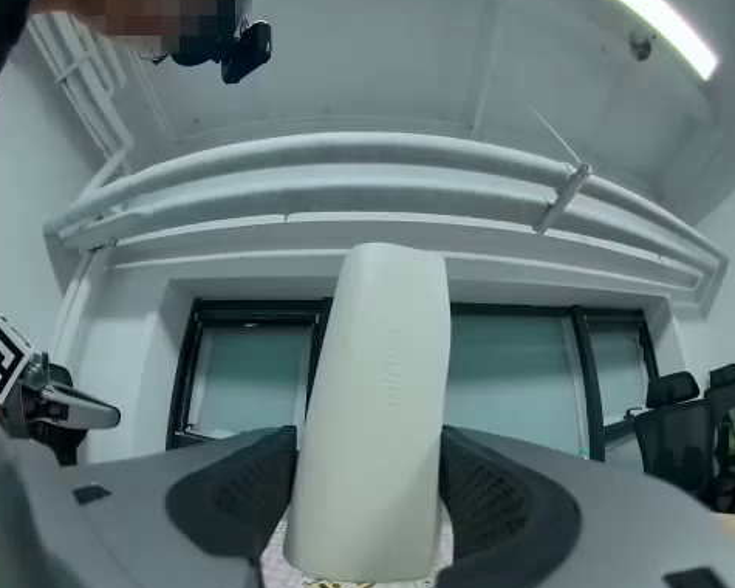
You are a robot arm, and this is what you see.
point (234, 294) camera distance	129.9cm
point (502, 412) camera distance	111.0cm
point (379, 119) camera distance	153.8cm
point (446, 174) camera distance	92.0cm
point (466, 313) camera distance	133.0cm
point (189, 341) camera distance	123.8cm
